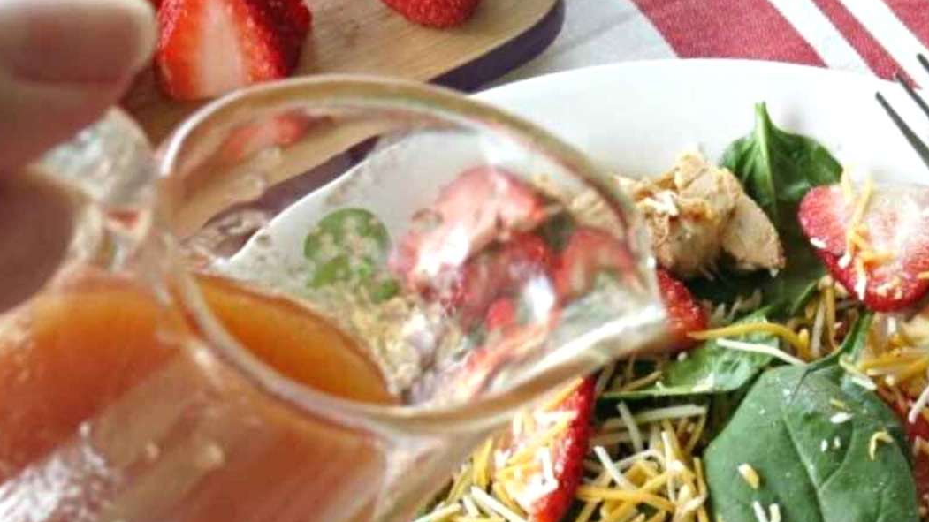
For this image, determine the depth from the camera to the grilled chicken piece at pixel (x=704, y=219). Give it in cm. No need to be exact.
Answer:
Close to 47 centimeters.
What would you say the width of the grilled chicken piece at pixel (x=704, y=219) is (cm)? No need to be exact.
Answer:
Around 2 centimeters, I'd say.
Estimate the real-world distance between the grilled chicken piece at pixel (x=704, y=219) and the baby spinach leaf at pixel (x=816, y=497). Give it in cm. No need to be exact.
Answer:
They're about 6 centimeters apart.
